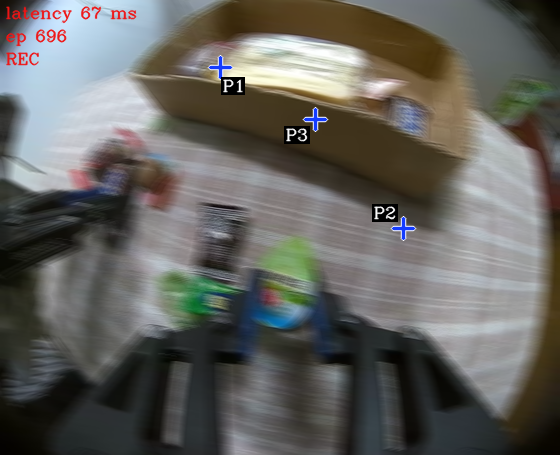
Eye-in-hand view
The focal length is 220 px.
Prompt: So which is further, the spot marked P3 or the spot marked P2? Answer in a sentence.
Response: The spot marked P2 is further.

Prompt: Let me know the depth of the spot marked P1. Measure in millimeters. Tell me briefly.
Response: Estimated at 138 mm.

